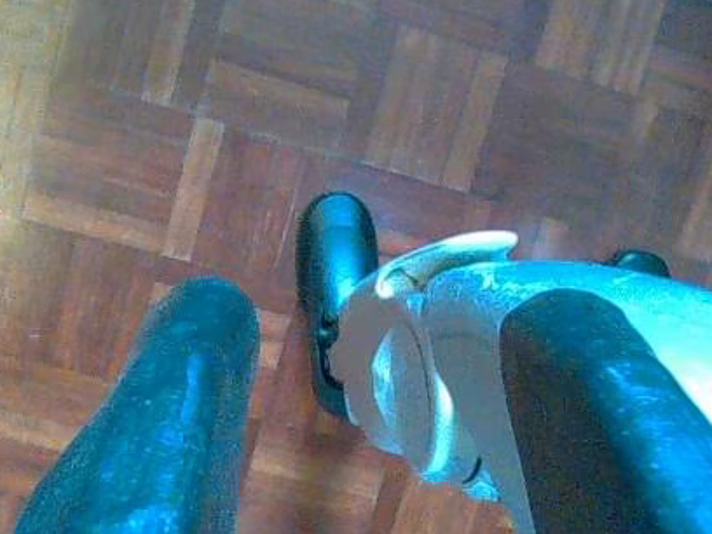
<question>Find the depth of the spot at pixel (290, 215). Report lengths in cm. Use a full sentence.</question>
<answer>The spot at pixel (290, 215) sits 63.7 centimeters from the camera.</answer>
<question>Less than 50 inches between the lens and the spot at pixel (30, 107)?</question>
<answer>Yes.</answer>
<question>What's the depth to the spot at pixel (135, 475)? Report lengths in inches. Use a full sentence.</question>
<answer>Along the camera's viewing axis, the spot at pixel (135, 475) is 2.3 inches out.</answer>
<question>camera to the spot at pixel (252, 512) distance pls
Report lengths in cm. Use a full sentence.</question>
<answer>The depth of the spot at pixel (252, 512) is 67.1 centimeters.</answer>
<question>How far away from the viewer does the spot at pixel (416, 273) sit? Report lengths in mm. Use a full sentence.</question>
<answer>The depth of the spot at pixel (416, 273) is 353 millimeters.</answer>
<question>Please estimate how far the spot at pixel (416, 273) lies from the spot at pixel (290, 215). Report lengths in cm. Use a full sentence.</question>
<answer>In the real scene, the spot at pixel (416, 273) and the spot at pixel (290, 215) are separated by 30.2 centimeters, point to point.</answer>
